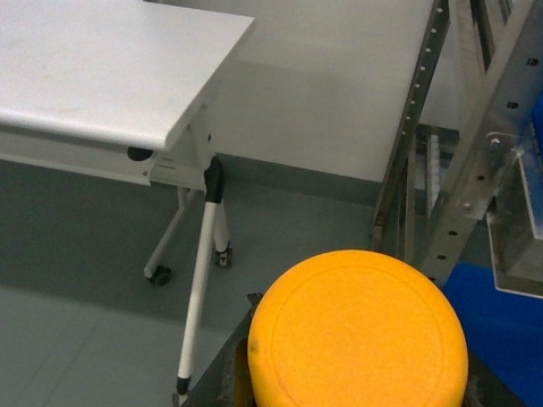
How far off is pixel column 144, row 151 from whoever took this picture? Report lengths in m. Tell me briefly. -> Roughly 0.684 m.
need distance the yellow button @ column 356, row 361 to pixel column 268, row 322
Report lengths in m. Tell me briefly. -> Close to 0.015 m.
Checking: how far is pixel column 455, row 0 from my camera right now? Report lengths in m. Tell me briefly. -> 0.831 m, roughly.
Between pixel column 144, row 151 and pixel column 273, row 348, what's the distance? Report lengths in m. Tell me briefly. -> About 0.648 m, straight-line.
